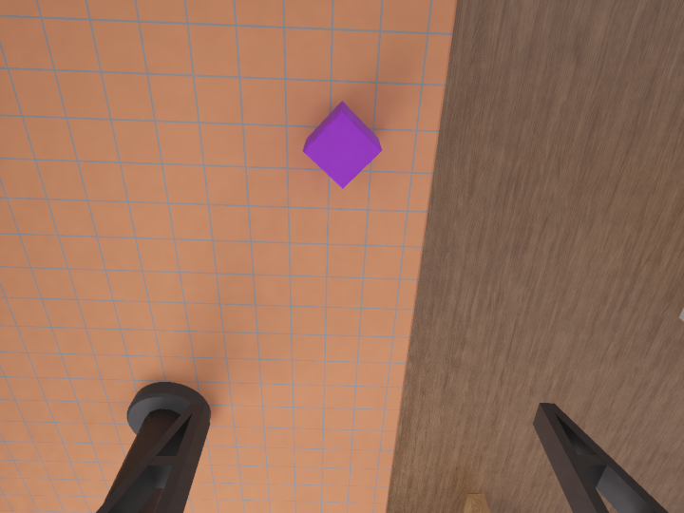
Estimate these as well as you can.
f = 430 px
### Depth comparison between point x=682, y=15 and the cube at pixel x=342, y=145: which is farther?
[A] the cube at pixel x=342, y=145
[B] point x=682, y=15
[B]

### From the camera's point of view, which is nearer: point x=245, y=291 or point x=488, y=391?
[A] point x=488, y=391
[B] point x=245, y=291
[B]

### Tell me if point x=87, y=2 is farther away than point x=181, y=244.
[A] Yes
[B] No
[B]

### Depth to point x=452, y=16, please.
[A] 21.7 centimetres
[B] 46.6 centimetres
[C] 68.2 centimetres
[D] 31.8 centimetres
[D]

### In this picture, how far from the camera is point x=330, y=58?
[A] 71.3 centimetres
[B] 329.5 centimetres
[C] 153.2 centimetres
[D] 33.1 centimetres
[D]

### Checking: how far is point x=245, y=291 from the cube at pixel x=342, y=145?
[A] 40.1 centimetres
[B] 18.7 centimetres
[B]

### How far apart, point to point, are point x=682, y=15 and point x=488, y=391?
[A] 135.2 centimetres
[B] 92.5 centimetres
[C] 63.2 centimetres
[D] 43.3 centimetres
[A]

